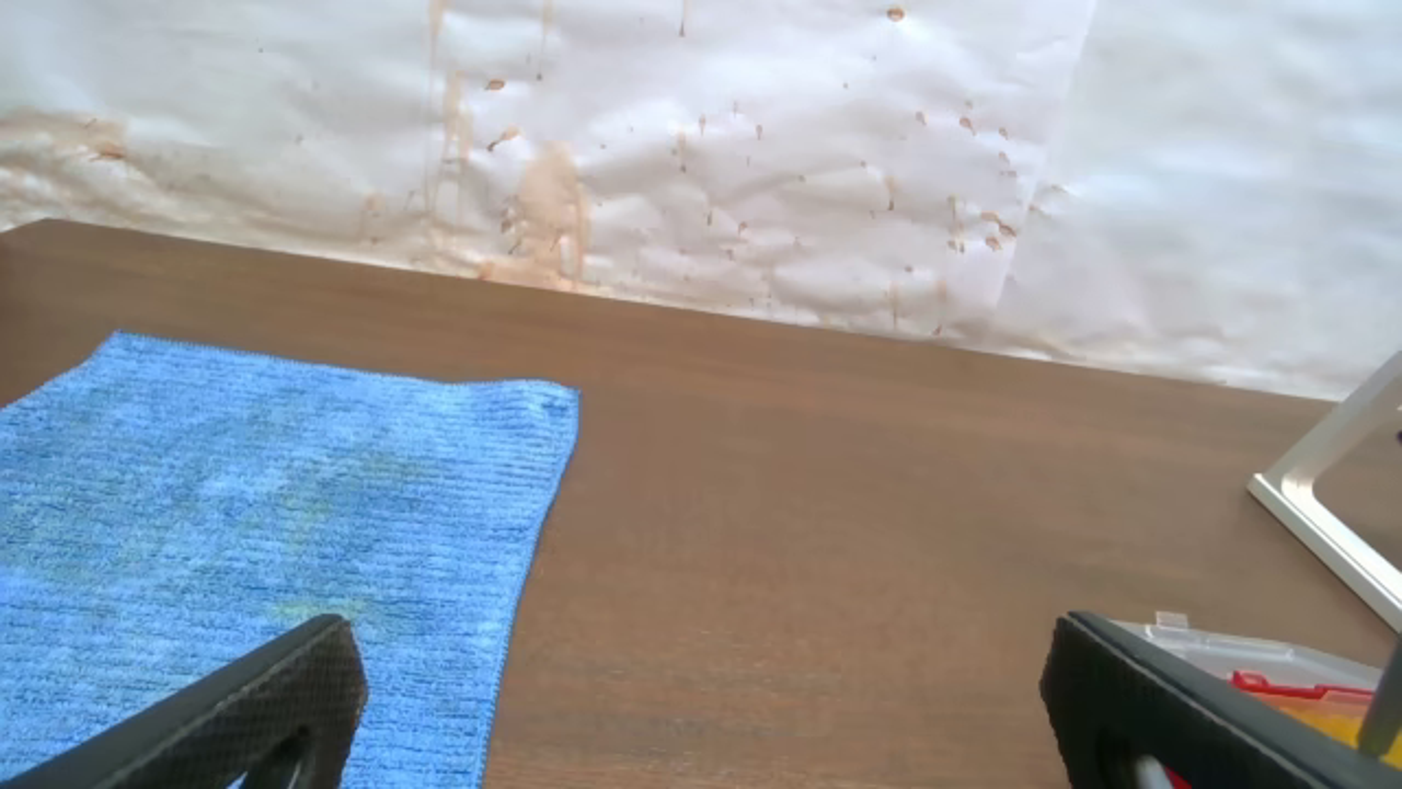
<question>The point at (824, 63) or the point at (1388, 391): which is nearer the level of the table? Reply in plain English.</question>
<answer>It's the point at (1388, 391).</answer>
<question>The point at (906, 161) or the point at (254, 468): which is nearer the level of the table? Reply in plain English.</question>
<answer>The point at (254, 468) is lower.</answer>
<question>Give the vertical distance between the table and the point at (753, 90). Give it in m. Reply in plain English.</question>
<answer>It's 0.178 metres up.</answer>
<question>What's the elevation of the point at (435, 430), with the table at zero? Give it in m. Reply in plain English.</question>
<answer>Its height is 0.000 metres.</answer>
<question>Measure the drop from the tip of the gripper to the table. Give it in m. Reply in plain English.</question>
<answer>The tips are 0.169 metres up.</answer>
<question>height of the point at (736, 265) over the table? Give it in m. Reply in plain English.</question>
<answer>Its height is 0.041 metres.</answer>
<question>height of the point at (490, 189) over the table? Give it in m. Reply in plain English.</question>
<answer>Its height is 0.074 metres.</answer>
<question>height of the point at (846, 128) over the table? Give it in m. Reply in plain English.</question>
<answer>It's 0.161 metres up.</answer>
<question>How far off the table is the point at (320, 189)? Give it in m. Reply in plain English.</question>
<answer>Its height is 0.055 metres.</answer>
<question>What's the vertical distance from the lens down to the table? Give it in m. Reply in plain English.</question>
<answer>It's 0.249 metres up.</answer>
